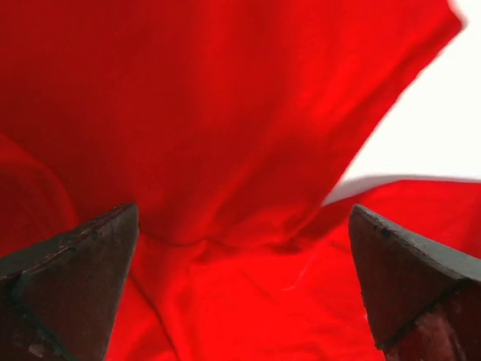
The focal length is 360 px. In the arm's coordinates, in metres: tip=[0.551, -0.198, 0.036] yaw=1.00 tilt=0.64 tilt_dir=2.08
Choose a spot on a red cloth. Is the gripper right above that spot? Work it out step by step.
Red cloth: at (196, 85)
Spot straight below the gripper: (228, 195)
Gap right in the picture ≈ -0.014 m
Gap up in the picture ≈ 0.051 m
Picture right, in the arm's axes = (cos(yaw), sin(yaw)) = (cos(1.00), sin(1.00)) = (0.540, 0.841)
Picture up, in the arm's axes = (-sin(yaw), cos(yaw)) = (-0.841, 0.540)
Move = gap right * picture right + gap up * picture up = -0.014 * (0.540, 0.841) + 0.051 * (-0.841, 0.540) = (-0.050, 0.016) m
Target = tip + move = (0.551, -0.198) + (-0.050, 0.016) = (0.501, -0.182) m
Distance to move = sqrt((-0.050)^2 + 0.016^2) = 0.052 m
Lined up (within 0.02 m)? 0.052 >= 0.02, so no
